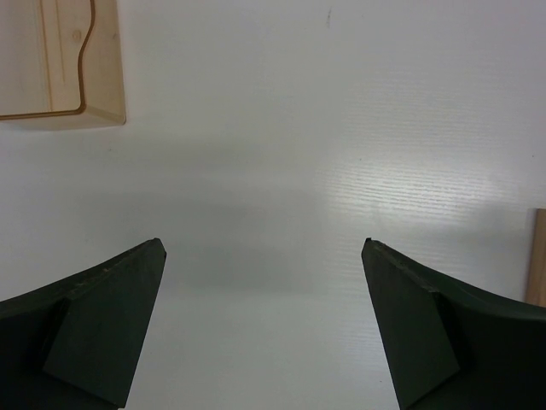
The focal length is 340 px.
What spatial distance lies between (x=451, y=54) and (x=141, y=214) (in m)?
0.288

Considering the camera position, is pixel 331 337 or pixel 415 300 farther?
pixel 331 337

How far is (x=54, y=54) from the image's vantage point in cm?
28.0

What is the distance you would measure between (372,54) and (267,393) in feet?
0.983

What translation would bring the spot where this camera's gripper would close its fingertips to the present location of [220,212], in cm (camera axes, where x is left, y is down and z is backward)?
(4.0, -1.3, -13.4)

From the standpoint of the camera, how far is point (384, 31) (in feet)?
0.875

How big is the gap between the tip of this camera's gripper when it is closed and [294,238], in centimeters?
13.4

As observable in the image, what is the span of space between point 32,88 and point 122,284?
25.8 cm

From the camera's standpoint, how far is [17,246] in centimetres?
29.5

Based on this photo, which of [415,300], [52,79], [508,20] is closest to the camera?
[415,300]

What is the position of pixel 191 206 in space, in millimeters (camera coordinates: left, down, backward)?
(72, 1, -284)

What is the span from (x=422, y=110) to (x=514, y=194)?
101mm

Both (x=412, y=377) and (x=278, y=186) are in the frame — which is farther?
(x=278, y=186)

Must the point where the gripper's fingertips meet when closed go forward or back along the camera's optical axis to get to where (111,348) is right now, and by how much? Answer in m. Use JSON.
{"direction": "back", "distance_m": 0.047}

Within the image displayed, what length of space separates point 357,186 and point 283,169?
6.2 centimetres

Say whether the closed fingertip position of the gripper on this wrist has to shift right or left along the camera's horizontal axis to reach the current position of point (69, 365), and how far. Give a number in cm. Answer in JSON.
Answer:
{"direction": "left", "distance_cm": 4.5}

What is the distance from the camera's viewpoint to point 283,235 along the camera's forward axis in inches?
11.08

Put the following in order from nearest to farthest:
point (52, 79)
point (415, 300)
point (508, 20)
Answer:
point (415, 300), point (508, 20), point (52, 79)

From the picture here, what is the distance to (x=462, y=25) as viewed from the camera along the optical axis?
0.864ft

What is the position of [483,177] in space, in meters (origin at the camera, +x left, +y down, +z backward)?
(-0.169, -0.023, -0.270)

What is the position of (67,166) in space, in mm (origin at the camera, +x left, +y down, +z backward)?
(181, -33, -288)

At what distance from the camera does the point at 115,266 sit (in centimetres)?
10.9

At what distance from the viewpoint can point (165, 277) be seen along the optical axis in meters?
0.289

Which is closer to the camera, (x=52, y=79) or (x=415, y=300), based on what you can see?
(x=415, y=300)

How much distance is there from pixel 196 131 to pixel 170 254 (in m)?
0.107

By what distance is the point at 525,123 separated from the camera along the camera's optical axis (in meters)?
0.265

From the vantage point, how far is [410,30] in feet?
0.871
